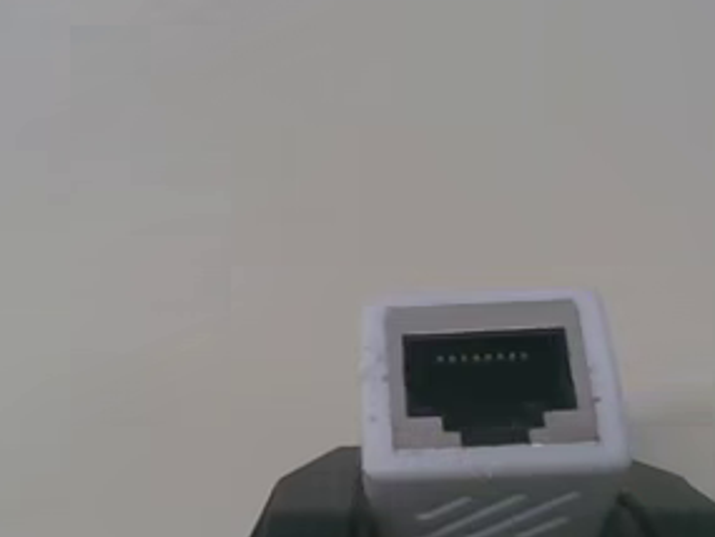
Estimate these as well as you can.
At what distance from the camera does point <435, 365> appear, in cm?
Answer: about 8.0 centimetres
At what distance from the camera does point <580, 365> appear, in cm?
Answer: about 7.9 centimetres
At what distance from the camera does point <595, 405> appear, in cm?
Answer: about 7.7 centimetres
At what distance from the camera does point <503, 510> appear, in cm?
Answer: about 8.0 centimetres
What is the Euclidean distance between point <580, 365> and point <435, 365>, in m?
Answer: about 0.012 metres
